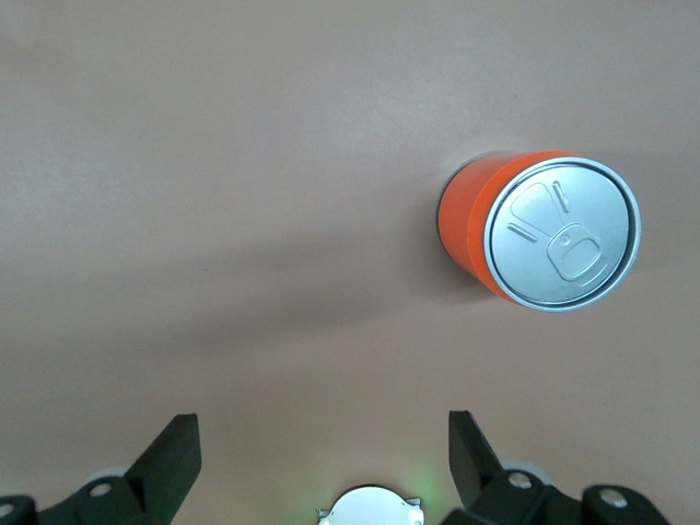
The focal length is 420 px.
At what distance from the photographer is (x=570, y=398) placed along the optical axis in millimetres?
698

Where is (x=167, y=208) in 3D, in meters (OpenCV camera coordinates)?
(-0.278, -0.084, 0.634)

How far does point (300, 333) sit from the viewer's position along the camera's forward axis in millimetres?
678

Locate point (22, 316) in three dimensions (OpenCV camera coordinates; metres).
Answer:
(-0.533, 0.085, 0.676)

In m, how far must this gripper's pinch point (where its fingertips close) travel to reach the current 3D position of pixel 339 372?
0.54

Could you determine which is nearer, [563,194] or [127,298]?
[563,194]

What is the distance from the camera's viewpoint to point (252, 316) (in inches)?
26.48

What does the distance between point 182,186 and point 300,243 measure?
194 millimetres

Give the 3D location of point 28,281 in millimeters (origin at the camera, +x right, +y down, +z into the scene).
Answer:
(-512, 28, 662)

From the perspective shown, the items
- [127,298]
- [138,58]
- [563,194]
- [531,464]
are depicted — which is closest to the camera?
[563,194]

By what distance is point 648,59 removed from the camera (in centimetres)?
57.8

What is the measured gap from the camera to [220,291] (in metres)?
0.66

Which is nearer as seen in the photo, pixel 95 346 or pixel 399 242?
pixel 399 242

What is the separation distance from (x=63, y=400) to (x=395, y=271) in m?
0.60

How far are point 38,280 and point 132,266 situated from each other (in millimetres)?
155

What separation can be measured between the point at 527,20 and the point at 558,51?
0.06 m

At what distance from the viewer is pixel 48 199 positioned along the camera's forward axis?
633 mm

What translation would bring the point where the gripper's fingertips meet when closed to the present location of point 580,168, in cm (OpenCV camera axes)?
(23.8, -15.5, 25.6)

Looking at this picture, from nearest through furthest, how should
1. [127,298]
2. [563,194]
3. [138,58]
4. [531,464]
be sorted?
[563,194] < [138,58] < [127,298] < [531,464]

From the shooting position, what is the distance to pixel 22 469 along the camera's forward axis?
743mm

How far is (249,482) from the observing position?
74.4 centimetres

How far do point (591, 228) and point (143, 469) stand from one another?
44.6cm

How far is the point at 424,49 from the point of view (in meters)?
0.58

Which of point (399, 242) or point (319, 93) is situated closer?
point (319, 93)

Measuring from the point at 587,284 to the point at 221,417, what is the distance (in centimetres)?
59.3

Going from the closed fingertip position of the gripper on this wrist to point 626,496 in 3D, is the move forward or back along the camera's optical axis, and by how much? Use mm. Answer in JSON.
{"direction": "back", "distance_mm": 70}

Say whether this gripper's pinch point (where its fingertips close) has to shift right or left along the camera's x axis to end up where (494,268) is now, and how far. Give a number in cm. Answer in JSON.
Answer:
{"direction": "right", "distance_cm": 16.0}
